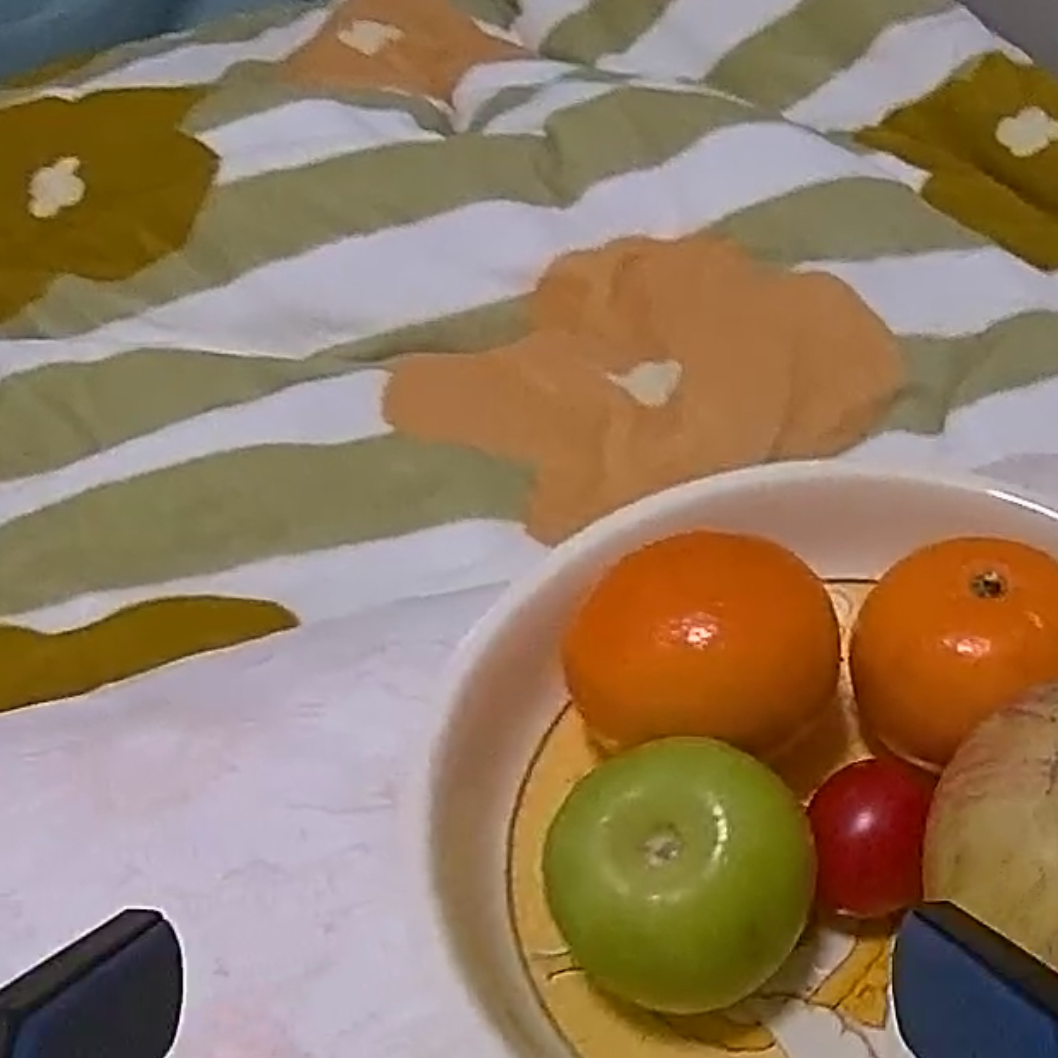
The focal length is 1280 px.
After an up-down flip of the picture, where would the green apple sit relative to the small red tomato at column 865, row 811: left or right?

left

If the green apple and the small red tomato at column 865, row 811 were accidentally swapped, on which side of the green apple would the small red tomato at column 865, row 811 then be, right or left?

left

